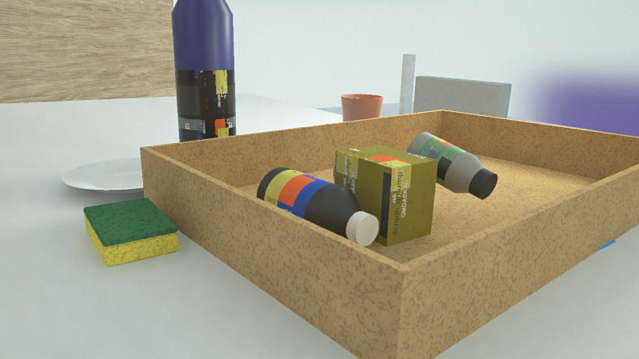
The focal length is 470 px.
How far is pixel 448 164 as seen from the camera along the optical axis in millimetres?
497

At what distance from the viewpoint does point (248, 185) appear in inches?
26.06

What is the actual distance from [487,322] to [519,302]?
0.156 feet

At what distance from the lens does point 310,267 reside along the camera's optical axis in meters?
0.33

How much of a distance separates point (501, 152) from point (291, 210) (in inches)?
20.64

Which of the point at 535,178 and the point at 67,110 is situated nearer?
the point at 535,178

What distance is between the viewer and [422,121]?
89.0 centimetres

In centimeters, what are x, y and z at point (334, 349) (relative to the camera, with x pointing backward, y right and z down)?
(-31.8, 1.0, 11.5)

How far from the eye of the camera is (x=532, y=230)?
367 millimetres

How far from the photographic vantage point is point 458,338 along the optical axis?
1.080ft

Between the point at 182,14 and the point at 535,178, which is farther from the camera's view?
the point at 535,178

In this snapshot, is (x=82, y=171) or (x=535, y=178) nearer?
(x=82, y=171)

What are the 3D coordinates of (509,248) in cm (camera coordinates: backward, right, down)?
(-34.9, 14.0, 5.0)

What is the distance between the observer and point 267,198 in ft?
1.63

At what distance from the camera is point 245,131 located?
107.2 centimetres

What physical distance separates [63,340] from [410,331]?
9.17 inches

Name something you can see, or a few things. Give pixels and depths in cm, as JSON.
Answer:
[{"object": "bottle", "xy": [319, 203], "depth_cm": 44.2}, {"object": "box", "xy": [390, 189], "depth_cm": 45.5}, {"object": "plate", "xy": [108, 176], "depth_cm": 67.6}]

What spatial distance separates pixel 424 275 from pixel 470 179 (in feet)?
0.77
